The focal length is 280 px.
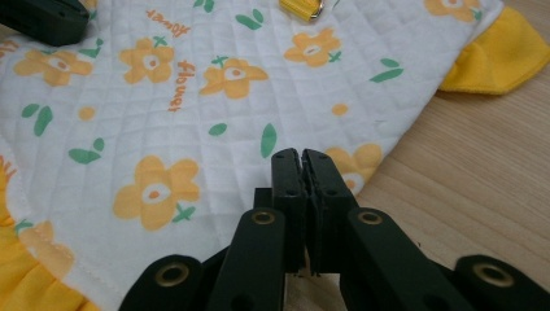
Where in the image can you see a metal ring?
(319, 9)

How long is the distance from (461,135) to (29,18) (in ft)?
0.691

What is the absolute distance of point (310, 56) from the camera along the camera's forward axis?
13.9 cm

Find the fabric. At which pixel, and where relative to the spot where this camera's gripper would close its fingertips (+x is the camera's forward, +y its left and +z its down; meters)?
[196,117], offset (0.006, 0.041, -0.022)

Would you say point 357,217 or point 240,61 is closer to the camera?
point 357,217

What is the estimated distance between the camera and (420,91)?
119 mm

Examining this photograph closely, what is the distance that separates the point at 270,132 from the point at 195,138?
0.099ft

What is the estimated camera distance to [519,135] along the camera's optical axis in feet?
0.410

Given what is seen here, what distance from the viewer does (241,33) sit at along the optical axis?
0.478ft

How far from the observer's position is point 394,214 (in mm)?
109

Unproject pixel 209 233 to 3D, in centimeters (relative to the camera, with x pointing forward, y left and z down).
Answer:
(9.0, 2.1, 2.5)

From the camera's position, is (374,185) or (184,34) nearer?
(374,185)

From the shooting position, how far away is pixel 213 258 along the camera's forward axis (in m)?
0.063

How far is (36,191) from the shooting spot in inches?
4.18

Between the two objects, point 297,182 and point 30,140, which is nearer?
point 297,182

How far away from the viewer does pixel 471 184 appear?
0.114 m

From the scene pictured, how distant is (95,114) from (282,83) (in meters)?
0.084

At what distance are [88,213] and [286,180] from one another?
7.2cm

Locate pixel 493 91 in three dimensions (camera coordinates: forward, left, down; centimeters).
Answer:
(13.1, -10.3, -3.0)
